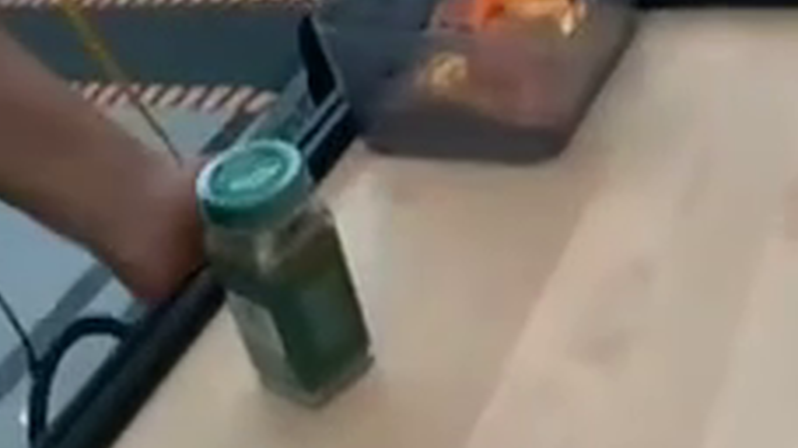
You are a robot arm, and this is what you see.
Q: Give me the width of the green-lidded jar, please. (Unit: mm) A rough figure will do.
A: 49 millimeters or so.
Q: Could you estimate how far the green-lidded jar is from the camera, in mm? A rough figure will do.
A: The depth is 450 millimeters.
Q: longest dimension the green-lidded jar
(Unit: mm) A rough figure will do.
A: Roughly 113 millimeters.
